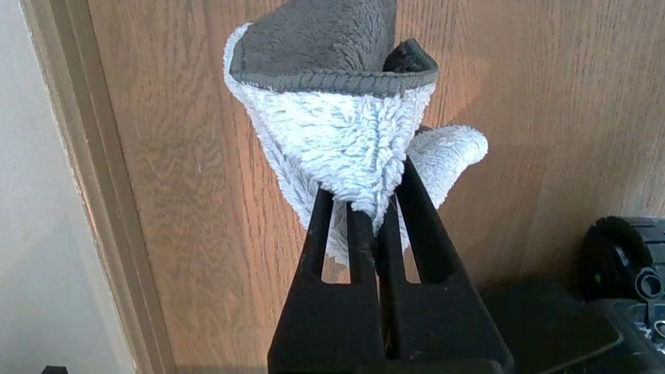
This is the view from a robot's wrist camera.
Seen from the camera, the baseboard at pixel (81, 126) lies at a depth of 16.4 in.
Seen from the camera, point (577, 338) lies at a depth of 14.5 in.
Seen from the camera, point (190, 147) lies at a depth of 19.6 in.
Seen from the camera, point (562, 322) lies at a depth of 15.4 in.
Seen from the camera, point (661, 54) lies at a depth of 17.6 in.
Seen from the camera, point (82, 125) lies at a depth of 16.4 in.
